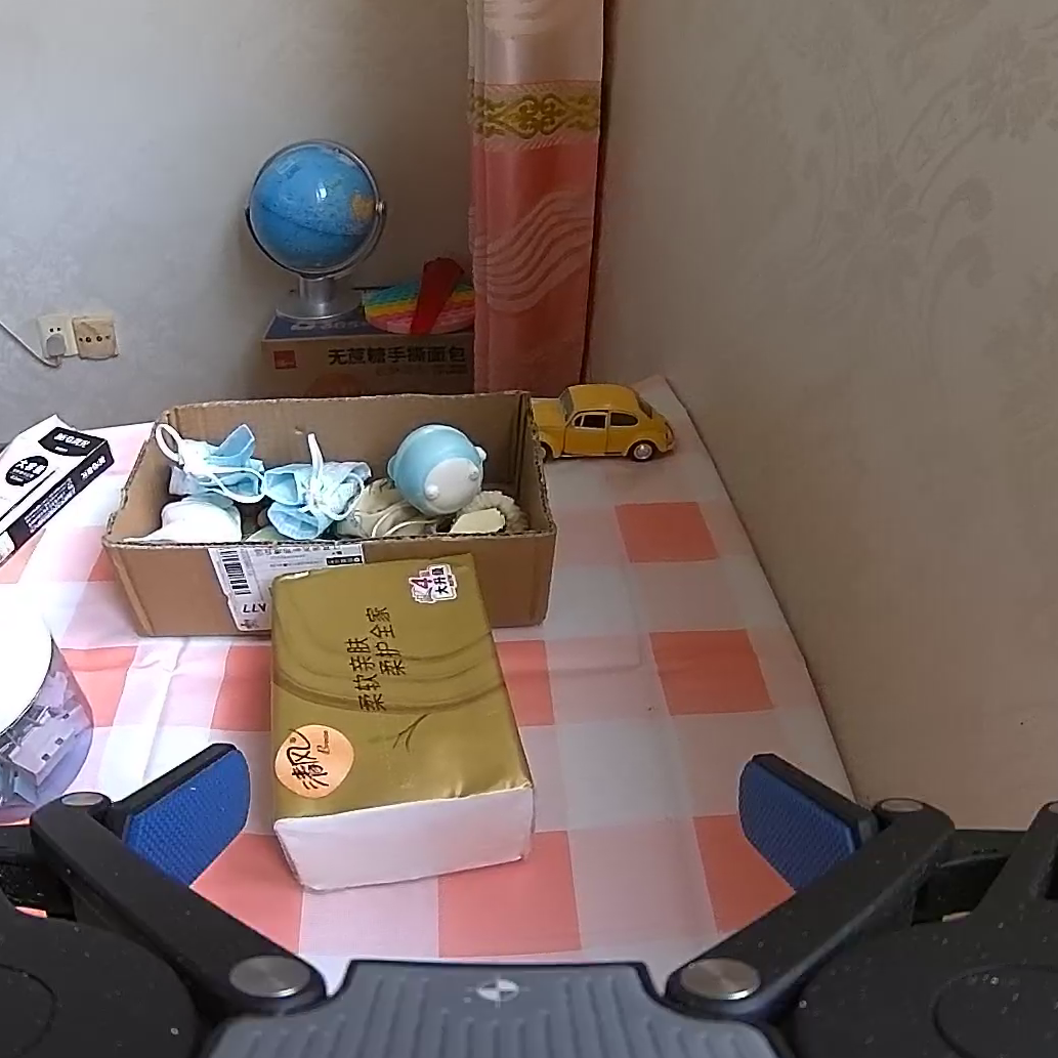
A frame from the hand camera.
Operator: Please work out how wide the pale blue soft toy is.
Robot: 1.9 in
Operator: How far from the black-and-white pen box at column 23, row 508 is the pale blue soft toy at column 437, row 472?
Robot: 12.0 in
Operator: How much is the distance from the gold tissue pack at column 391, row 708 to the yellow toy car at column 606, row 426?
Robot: 11.5 in
